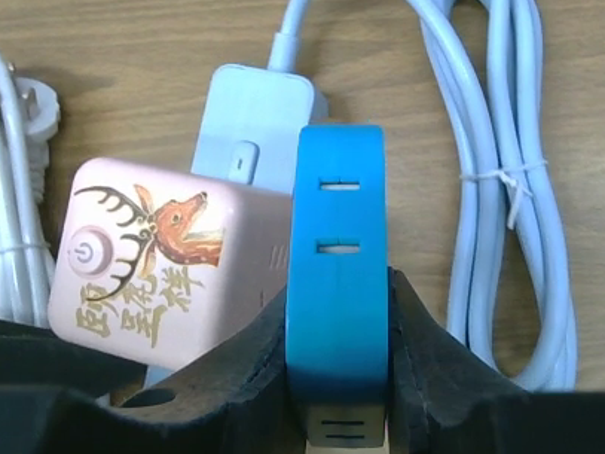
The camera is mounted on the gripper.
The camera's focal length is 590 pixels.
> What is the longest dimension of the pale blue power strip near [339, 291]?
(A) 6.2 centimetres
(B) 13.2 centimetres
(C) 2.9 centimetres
(A) 6.2 centimetres
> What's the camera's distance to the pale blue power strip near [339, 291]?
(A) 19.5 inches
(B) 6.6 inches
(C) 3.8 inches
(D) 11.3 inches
(C) 3.8 inches
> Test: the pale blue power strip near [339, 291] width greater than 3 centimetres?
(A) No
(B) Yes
(A) No
